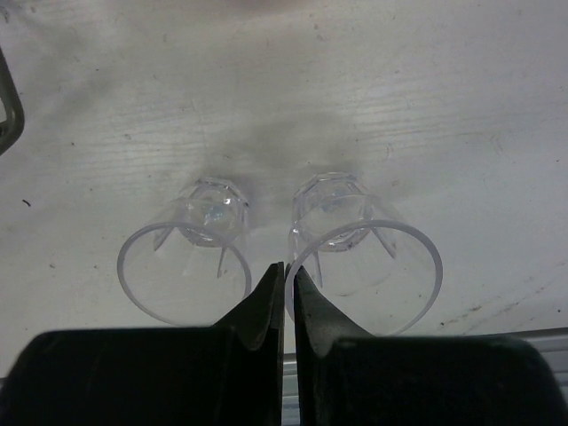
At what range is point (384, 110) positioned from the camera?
0.194 m

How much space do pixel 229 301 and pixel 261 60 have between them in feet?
0.559

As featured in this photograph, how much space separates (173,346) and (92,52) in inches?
7.83

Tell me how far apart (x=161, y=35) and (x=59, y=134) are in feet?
0.283

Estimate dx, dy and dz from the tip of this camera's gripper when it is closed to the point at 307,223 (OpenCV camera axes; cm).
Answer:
(1.1, -1.5, 6.5)

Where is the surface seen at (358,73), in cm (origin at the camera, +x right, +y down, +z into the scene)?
(3.6, -7.7, 18.4)

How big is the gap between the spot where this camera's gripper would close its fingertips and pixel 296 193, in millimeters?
78

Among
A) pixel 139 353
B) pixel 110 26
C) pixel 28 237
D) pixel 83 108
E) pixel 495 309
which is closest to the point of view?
pixel 139 353

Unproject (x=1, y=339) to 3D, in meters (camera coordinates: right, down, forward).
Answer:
(-0.241, 0.100, 0.287)

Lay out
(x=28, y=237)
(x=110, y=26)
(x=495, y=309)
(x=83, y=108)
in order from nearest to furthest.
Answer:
1. (x=110, y=26)
2. (x=83, y=108)
3. (x=28, y=237)
4. (x=495, y=309)

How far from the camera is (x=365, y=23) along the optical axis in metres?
0.173

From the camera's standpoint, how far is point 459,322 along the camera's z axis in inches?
10.88

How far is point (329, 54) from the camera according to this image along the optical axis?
0.590 ft

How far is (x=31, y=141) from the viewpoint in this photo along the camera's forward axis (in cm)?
20.3

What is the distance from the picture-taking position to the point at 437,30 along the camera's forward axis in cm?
17.4

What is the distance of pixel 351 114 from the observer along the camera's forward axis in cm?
19.5

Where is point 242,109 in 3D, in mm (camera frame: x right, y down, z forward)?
(-27, -61, 194)

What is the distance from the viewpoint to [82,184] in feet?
0.713

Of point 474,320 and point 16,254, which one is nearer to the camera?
point 16,254

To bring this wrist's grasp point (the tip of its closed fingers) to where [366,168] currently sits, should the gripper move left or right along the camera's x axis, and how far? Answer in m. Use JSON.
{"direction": "right", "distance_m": 0.047}

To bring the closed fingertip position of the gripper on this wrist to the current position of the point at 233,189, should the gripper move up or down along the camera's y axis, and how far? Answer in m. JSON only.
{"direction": "up", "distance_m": 0.036}

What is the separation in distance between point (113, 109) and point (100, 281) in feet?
0.430

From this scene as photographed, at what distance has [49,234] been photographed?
0.774ft

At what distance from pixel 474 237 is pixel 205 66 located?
0.201m

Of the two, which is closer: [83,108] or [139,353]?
[139,353]

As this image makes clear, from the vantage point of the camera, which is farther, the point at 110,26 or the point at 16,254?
the point at 16,254

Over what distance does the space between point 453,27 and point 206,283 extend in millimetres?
220
